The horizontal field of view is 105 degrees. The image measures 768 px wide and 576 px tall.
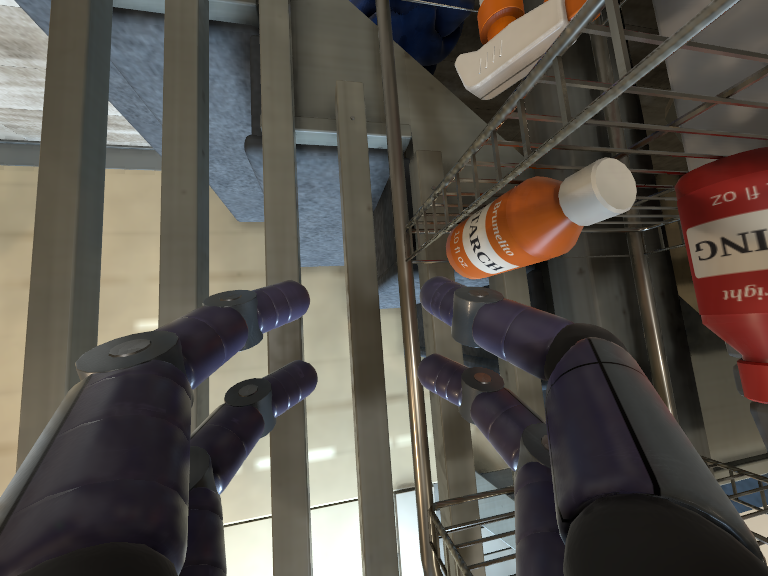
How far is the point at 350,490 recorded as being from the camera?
1.196 meters

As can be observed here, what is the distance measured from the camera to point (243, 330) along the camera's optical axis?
10.7 centimetres

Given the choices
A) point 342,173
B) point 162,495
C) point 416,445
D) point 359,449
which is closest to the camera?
point 162,495

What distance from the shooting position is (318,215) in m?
0.697

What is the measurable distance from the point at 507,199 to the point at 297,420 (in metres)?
0.319

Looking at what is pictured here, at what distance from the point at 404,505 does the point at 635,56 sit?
182.9cm

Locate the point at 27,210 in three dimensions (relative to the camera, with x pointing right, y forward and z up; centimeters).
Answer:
(-134.0, 110.0, 29.1)

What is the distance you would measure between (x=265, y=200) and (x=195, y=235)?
0.091 metres

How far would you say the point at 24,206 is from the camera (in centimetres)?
110.0

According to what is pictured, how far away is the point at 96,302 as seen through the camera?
34.7cm

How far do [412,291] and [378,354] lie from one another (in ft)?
0.337

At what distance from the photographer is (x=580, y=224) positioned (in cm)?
18.1

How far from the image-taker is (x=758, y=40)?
0.314 m

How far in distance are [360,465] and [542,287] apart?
40.7 cm

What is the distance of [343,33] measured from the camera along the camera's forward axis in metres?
0.478

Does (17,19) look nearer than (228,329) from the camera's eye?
No

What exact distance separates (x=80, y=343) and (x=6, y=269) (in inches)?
50.42

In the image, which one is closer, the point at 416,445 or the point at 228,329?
the point at 228,329

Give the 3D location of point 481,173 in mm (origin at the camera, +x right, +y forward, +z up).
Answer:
(165, 496, 194)

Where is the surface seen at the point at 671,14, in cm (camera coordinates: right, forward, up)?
(38.1, 38.8, 36.3)

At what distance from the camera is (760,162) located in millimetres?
193

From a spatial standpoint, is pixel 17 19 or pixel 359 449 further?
pixel 17 19

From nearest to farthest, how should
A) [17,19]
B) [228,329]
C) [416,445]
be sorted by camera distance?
[228,329] < [416,445] < [17,19]
